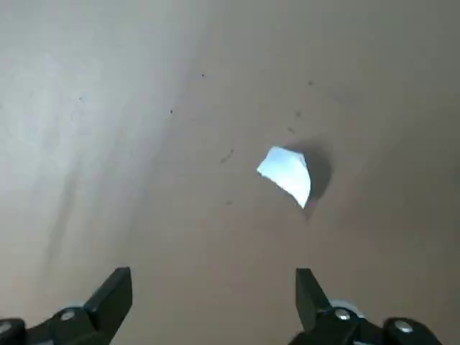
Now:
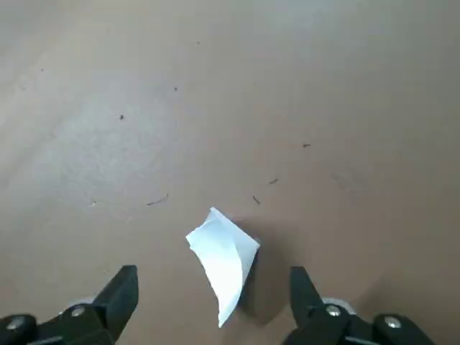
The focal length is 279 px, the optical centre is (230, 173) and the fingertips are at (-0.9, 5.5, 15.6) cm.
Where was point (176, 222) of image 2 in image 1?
[246, 164]
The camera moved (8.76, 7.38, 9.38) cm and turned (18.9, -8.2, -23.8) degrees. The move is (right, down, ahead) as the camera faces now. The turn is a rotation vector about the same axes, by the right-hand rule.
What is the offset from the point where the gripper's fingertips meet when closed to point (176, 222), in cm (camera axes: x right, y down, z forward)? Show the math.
Match in image 1: (246, 164)
Lens distortion: small
With the camera's turn undone = (246, 164) rotated by (-18.9, 8.2, 23.8) degrees = (270, 273)
Shift in x = 270 - 176 = 94 px
Pixels from centre = 270 - 230 = 40 px
Depth = (focal length × move right - pixels from centre × move ahead) / shift = (279 × 8.76 - 40 × 9.38) / 94 = (2444.04 - 375.2) / 94 = 2068.84 / 94 = 22.0 cm
Right of the camera = (x - centre x) × depth / focal length = (176 - 230) × 22.0 / 279 = -4.3 cm
Down from the camera = (y - centre y) × depth / focal length = (222 - 173) × 22.0 / 279 = 3.9 cm
Offset = (right, down, depth) - fingertips = (-4.3, 3.9, 22.0) - (-0.9, 5.5, 15.6) = (-3.4, -1.6, 6.4) cm
Between the fingers? no
